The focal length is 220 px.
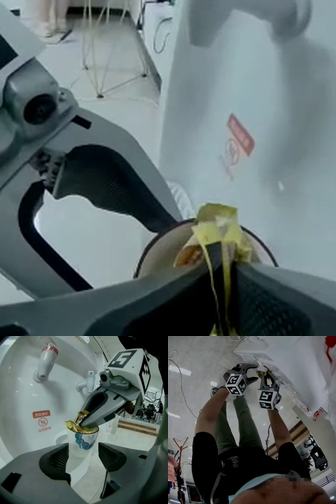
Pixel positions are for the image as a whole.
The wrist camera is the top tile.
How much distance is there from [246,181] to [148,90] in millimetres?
1386

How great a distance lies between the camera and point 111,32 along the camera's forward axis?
2.222 m

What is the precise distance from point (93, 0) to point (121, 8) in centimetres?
40.1

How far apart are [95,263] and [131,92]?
1039 millimetres

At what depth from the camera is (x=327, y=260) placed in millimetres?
75

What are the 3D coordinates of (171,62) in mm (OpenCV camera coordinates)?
(0, -89, 174)

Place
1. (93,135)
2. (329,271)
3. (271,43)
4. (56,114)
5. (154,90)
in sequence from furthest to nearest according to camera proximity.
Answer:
(154,90)
(93,135)
(56,114)
(271,43)
(329,271)

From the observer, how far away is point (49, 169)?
0.462ft

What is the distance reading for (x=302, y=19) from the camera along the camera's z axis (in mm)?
75

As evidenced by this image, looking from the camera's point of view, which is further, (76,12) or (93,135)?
(76,12)

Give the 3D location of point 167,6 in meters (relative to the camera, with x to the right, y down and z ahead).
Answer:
(-0.072, -1.401, 1.639)

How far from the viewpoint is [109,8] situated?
106.06 inches

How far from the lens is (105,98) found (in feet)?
4.285

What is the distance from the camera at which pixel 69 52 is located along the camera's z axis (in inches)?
69.08

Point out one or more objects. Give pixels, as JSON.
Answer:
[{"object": "crumpled yellow packet", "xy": [220, 273]}]

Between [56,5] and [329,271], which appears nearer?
[329,271]

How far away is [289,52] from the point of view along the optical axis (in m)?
0.086

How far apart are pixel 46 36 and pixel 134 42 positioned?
0.934m
